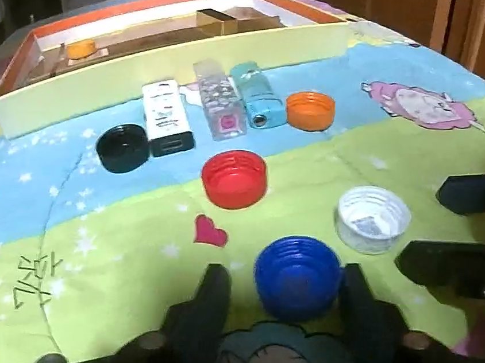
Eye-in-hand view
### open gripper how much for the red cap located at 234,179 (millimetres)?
30 millimetres

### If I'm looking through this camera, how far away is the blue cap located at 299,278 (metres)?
0.122 metres

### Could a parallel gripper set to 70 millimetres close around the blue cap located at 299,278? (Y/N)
Y

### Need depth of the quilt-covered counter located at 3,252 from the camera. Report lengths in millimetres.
124 millimetres

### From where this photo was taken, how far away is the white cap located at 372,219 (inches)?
5.8 inches

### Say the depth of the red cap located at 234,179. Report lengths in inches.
6.4 inches

